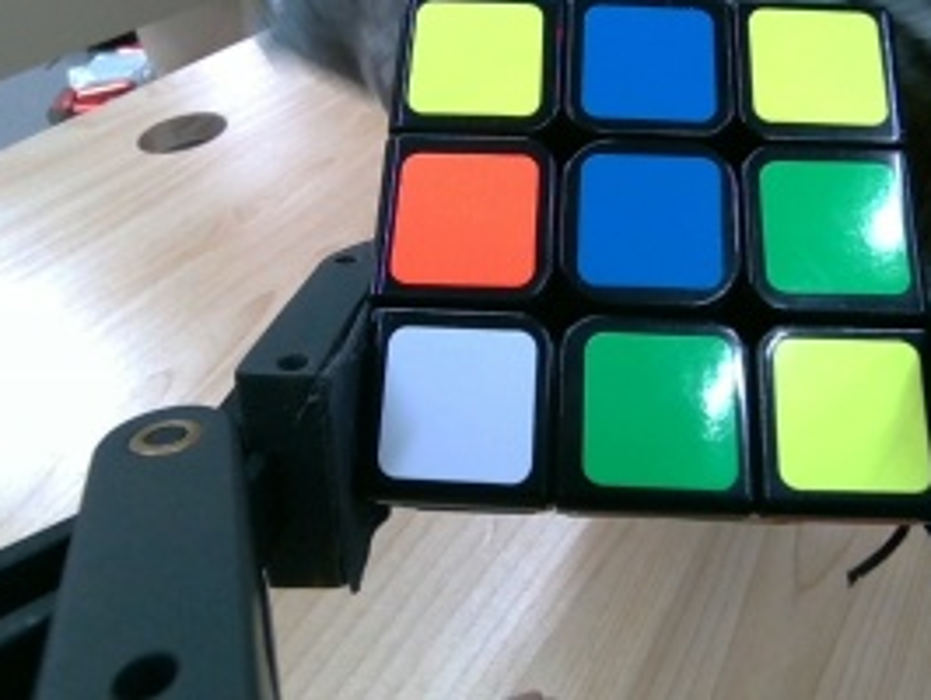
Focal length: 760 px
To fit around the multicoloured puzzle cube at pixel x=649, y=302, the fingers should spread 6.3 cm.
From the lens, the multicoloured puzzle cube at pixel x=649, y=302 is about 8.6 cm away.
